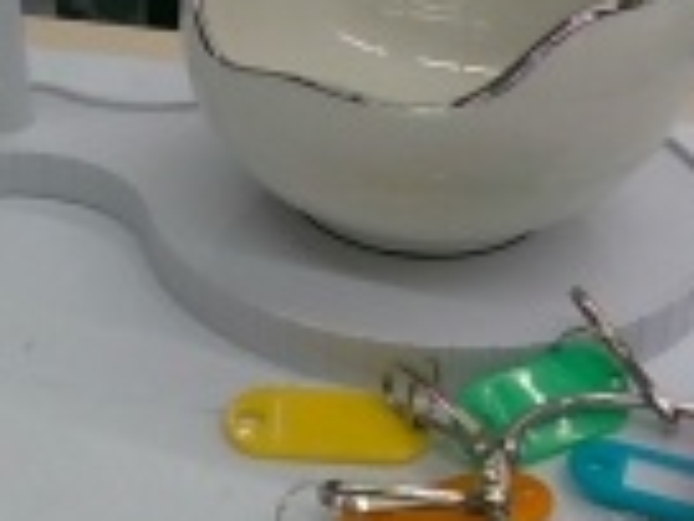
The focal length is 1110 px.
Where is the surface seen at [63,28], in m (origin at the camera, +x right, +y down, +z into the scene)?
(-0.138, -0.112, 0.528)

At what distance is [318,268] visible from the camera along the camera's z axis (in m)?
0.297

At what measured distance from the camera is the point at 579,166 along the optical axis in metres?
0.270

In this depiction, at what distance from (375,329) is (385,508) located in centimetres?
5.6

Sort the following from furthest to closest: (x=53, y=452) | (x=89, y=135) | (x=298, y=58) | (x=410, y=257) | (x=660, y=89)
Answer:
(x=89, y=135) → (x=298, y=58) → (x=410, y=257) → (x=660, y=89) → (x=53, y=452)

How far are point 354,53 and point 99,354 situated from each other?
0.411 ft

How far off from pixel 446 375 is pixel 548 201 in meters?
0.048

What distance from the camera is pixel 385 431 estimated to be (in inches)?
10.27

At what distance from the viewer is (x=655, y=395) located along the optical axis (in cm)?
26.7

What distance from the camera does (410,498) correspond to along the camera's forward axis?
23.3 centimetres

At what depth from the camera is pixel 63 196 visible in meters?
0.349

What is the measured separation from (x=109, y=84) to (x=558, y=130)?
0.223 meters

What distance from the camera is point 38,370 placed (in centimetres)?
27.5

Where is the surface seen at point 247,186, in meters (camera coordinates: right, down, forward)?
(-0.031, -0.022, 0.332)

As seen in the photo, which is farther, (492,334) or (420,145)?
(492,334)

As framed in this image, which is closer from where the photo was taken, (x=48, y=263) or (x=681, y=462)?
(x=681, y=462)

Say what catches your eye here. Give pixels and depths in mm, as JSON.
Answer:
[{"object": "egg-shaped white bowl", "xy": [441, 17], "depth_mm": 345}]

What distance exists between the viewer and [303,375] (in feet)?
0.919
